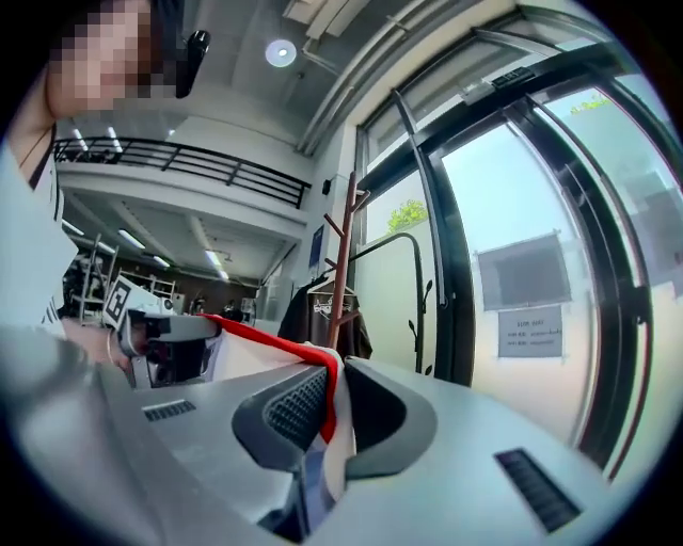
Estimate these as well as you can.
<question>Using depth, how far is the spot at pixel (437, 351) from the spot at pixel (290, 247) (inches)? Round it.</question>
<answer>116 in.</answer>
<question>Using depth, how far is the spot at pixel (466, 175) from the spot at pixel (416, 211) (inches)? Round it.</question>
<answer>18 in.</answer>
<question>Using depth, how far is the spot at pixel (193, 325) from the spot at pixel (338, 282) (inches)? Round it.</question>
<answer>15 in.</answer>
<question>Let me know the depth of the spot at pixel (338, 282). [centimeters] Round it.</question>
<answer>49 cm.</answer>
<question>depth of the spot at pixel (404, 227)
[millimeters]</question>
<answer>1242 mm.</answer>
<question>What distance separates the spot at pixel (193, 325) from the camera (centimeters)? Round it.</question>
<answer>14 cm.</answer>
